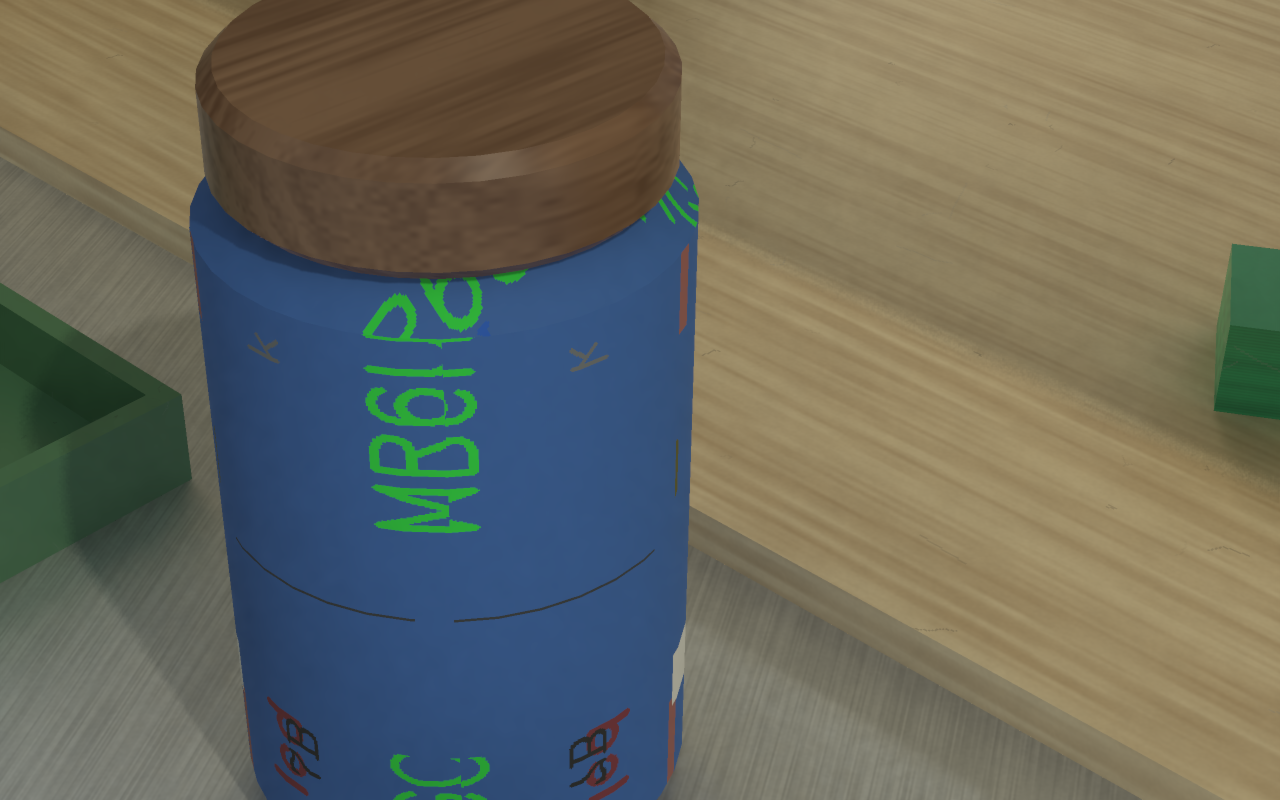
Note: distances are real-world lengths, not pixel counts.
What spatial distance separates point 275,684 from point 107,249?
0.571ft

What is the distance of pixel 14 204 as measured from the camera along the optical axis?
452 millimetres

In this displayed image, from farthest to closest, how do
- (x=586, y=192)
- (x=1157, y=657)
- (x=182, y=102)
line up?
(x=182, y=102), (x=1157, y=657), (x=586, y=192)

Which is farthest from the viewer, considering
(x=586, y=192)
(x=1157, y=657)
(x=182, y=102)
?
(x=182, y=102)

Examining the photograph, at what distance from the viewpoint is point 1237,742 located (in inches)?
12.40

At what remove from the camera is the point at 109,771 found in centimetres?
31.8

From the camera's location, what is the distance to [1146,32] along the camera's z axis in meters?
0.507

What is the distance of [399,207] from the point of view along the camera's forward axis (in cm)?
23.9

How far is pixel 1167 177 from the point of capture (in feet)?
1.479

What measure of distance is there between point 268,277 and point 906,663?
0.131m

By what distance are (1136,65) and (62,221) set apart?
0.232 meters

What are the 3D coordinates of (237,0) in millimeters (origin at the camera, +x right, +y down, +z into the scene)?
(-92, -92, 515)

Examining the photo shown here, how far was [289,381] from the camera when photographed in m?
0.254

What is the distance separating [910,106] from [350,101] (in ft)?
0.805

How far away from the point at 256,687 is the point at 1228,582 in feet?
0.491

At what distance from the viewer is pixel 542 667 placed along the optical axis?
0.904ft

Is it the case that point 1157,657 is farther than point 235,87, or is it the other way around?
point 1157,657

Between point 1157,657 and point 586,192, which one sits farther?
point 1157,657

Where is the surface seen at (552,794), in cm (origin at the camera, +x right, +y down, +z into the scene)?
(-1.1, 5.1, 28.8)

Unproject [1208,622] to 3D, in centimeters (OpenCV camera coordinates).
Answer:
(8.5, 3.3, 33.6)

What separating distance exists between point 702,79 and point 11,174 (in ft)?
0.480

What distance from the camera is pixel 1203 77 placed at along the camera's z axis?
48.8 centimetres
